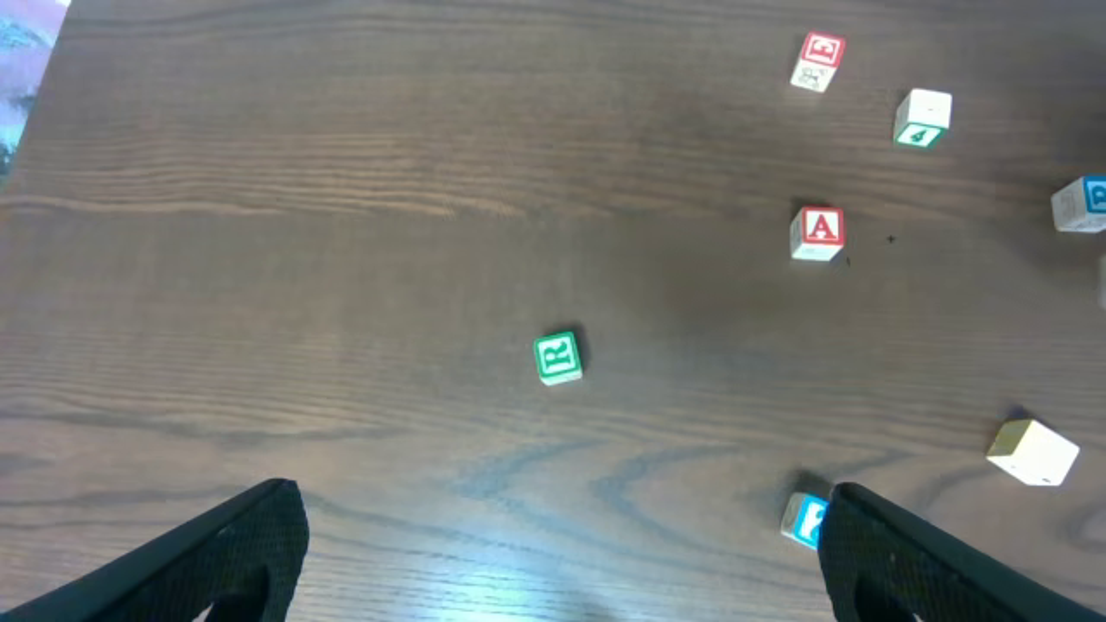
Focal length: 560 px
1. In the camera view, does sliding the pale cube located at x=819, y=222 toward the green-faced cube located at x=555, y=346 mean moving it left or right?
Left
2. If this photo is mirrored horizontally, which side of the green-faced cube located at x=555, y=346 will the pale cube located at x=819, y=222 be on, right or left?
Left
